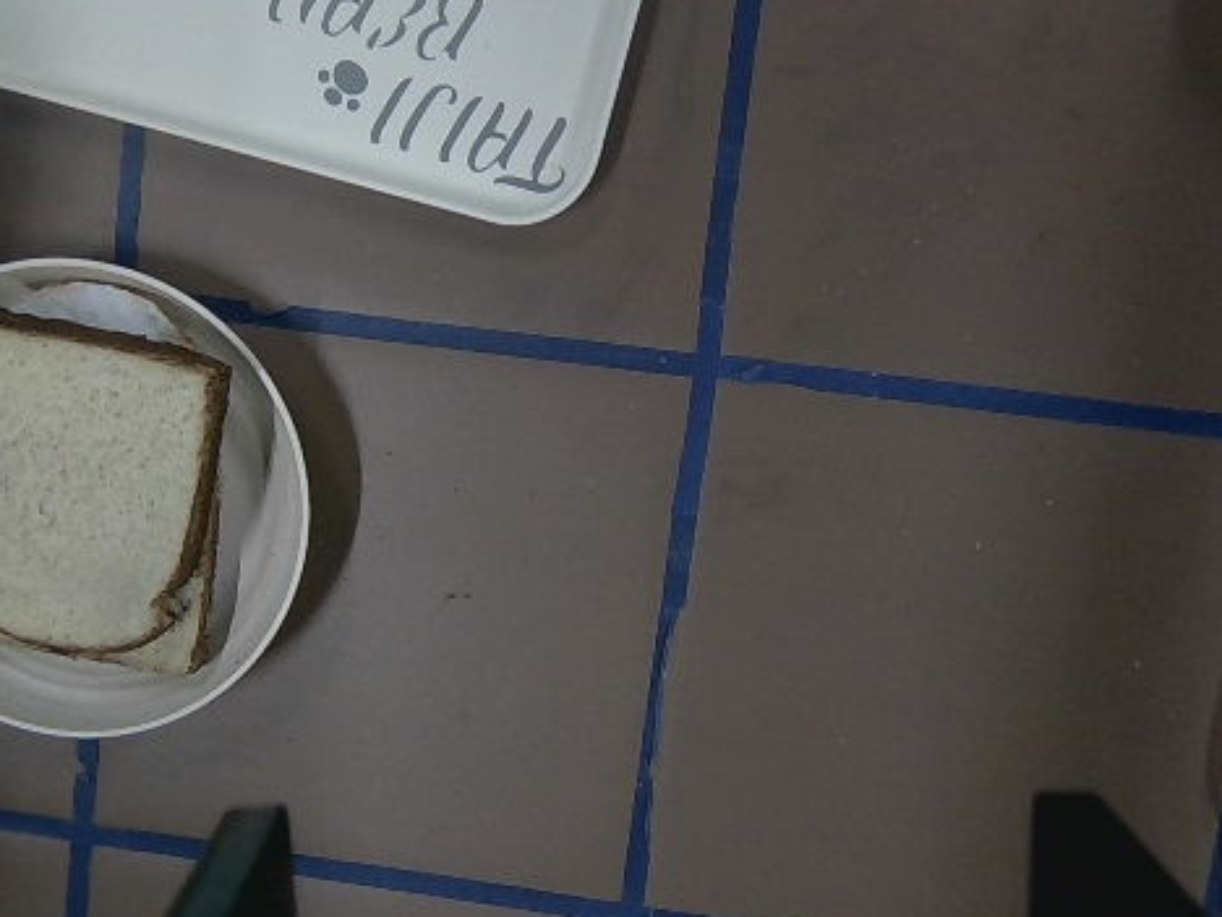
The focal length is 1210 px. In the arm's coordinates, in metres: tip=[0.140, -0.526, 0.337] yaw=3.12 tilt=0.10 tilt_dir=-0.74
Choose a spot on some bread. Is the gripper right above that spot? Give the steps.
Bread: at (84, 429)
Where the gripper would land: (662, 493)
Gap right in the picture ≈ -0.225 m
Gap up in the picture ≈ 0.033 m
Picture right, in the arm's axes = (cos(yaw), sin(yaw)) = (cos(3.12), sin(3.12)) = (-1.000, 0.022)
Picture up, in the arm's axes = (-sin(yaw), cos(yaw)) = (-0.022, -1.000)
Move = gap right × picture right + gap up × picture up = -0.225 × (-1.000, 0.022) + 0.033 × (-0.022, -1.000) = (0.224, -0.038) m
Target = tip + move = (0.140, -0.526) + (0.224, -0.038) = (0.364, -0.564) m
Length of the move = √(0.224² + (-0.038)²) = 0.227 m
Lined up (within 0.02 m)? 0.227 ≥ 0.02, so no
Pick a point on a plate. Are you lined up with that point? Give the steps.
Plate: at (32, 691)
Where the gripper would land: (662, 493)
Gap right in the picture ≈ -0.268 m
Gap up in the picture ≈ -0.080 m
Picture right, in the arm's axes = (cos(yaw), sin(yaw)) = (cos(3.12), sin(3.12)) = (-1.000, 0.022)
Picture up, in the arm's axes = (-sin(yaw), cos(yaw)) = (-0.022, -1.000)
Move = gap right × picture right + gap up × picture up = -0.268 × (-1.000, 0.022) + (-0.080) × (-0.022, -1.000) = (0.270, 0.074) m
Target = tip + move = (0.140, -0.526) + (0.270, 0.074) = (0.410, -0.452) m
Length of the move = √(0.270² + 0.074²) = 0.280 m
Lined up (within 0.02 m)? 0.280 ≥ 0.02, so no
